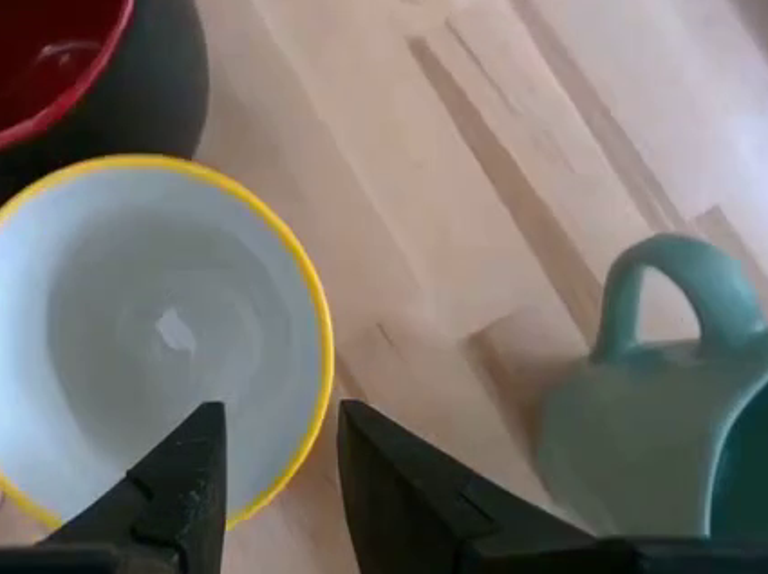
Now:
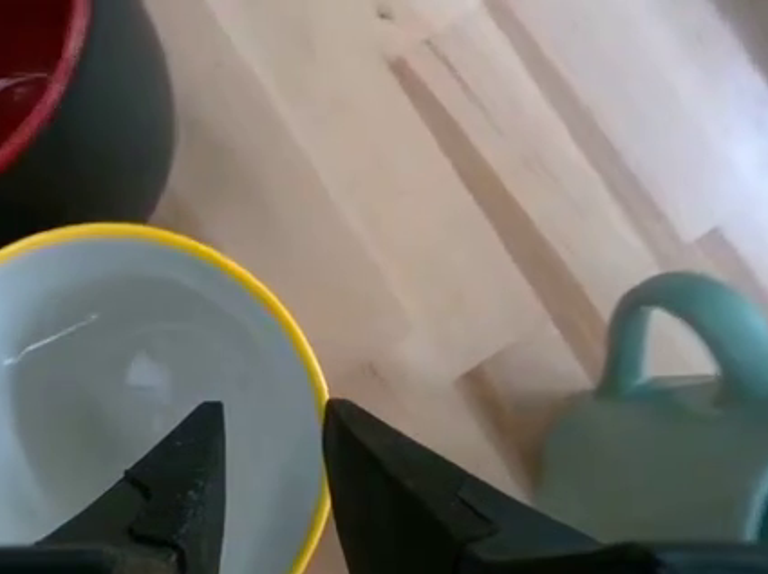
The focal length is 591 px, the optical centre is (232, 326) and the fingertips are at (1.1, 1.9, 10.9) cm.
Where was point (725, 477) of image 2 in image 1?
[697, 419]
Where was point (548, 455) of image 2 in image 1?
[546, 418]
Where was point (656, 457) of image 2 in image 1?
[640, 406]
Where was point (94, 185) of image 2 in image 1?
[137, 138]
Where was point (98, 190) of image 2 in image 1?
[139, 143]
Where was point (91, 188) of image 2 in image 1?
[133, 141]
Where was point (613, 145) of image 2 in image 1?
[621, 126]
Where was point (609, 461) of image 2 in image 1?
[599, 414]
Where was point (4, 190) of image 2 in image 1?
[55, 140]
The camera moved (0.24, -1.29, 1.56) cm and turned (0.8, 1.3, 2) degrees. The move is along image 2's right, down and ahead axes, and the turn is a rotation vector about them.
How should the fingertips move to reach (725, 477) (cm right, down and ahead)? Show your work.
In image 1: (697, 419)
Lens distortion: small
Without the rotation = (697, 419) rotated by (-0.8, -1.3, -2) degrees = (680, 410)
Shift in y = 410 − 477 = -67 px
Pixels from centre = 410 − 326 = 84 px
Depth = (focal length × move down − pixels from centre × move ahead) / shift = (591 × (-1.29) − 84 × 1.56) / (-67) = (-762.39 − 131.04) / (-67) = -893.43 / (-67) = 13.3 cm
Right of the camera = (x − centre x) × depth / focal length = (725 − 232) × 13.3 / 591 = 11.1 cm
Down from the camera = (y − centre y) × depth / focal length = (477 − 326) × 13.3 / 591 = 3.4 cm
From the fingertips = (right, down, depth) − fingertips = (11.1, 3.4, 13.3) − (1.1, 1.9, 10.9) = (10.0, 1.5, 2.4) cm
Between the fingers? no
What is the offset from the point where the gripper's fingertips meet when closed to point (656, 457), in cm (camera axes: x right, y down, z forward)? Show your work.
In image 1: (640, 406)
Lens distortion: small
Without the rotation = (640, 406) rotated by (-0.8, -1.3, -2) degrees = (624, 399)
Shift in y = 399 − 457 = -58 px
Pixels from centre = 399 − 326 = 73 px
Depth = (focal length × move down − pixels from centre × move ahead) / shift = (591 × (-1.29) − 73 × 1.56) / (-58) = (-762.39 − 113.88) / (-58) = -876.27 / (-58) = 15.1 cm
Right of the camera ≈ 11.0 cm
Down from the camera ≈ 3.4 cm
From the fingertips = (right, down, depth) − fingertips = (11.0, 3.4, 15.1) − (1.1, 1.9, 10.9) = (9.9, 1.5, 4.2) cm
Between the fingers? no
